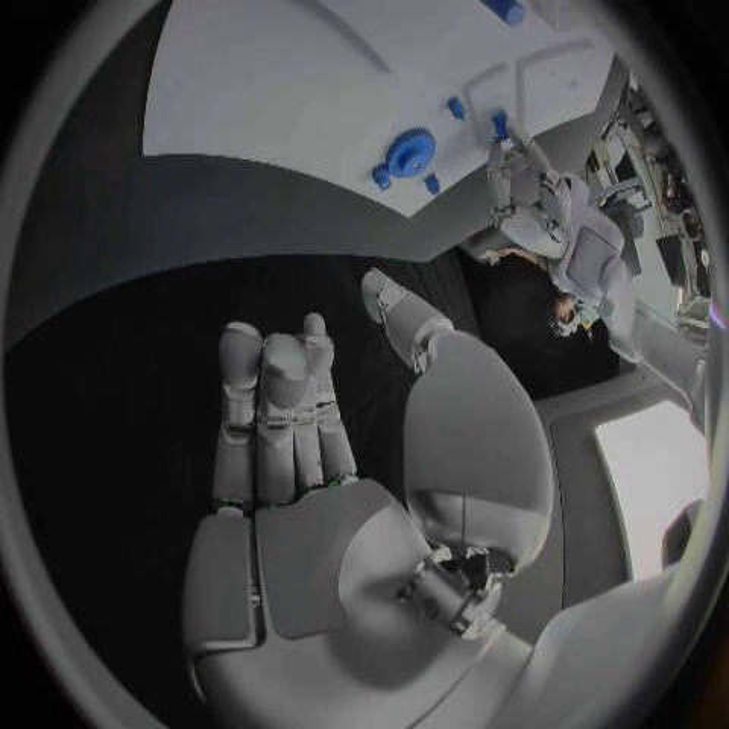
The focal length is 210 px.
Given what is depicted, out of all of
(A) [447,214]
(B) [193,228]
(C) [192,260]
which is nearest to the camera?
(B) [193,228]

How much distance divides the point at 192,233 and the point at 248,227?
68 millimetres

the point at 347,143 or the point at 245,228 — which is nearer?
the point at 347,143

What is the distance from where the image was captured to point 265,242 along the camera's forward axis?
0.820ft

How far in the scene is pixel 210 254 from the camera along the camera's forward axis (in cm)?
20.4

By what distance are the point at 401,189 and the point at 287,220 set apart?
0.555ft

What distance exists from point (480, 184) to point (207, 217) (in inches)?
18.23

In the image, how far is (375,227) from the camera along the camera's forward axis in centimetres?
35.9

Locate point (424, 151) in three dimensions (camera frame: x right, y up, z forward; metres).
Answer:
(0.072, 0.186, 0.171)

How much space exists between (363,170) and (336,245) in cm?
17.4

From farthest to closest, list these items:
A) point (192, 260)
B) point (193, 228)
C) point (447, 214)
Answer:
point (447, 214) > point (192, 260) > point (193, 228)

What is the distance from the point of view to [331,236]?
0.33 metres

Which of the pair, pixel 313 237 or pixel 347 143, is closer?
pixel 347 143

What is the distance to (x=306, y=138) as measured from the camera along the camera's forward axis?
13.2 cm

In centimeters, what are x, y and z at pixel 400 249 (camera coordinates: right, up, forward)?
(11.9, 26.0, 54.6)

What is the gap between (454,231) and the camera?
55.5cm

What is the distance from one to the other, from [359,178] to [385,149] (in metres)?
0.04

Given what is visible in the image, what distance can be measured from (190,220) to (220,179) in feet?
0.17

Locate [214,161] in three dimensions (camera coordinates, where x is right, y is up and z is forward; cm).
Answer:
(-11.5, 12.9, 10.8)

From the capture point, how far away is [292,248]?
299 mm

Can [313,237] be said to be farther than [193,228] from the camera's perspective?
Yes

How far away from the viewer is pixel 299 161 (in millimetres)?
153

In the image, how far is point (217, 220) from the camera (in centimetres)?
16.6
